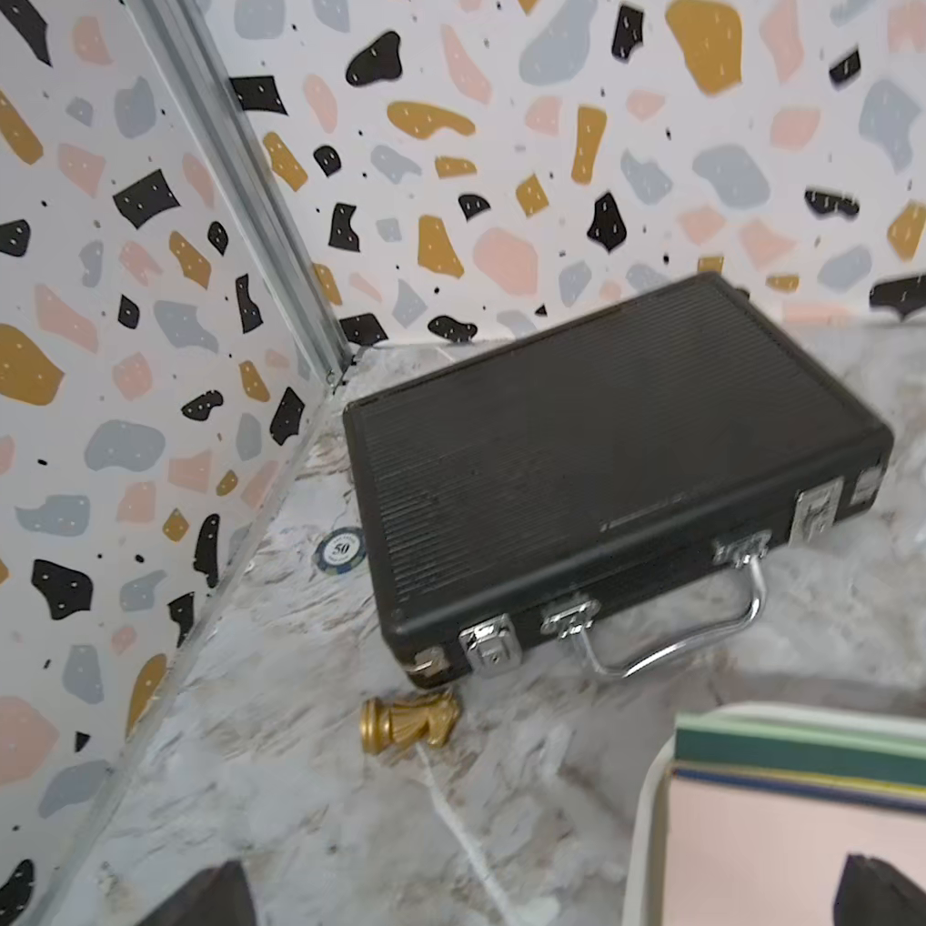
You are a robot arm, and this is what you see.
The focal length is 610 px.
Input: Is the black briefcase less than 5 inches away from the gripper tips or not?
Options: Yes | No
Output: No
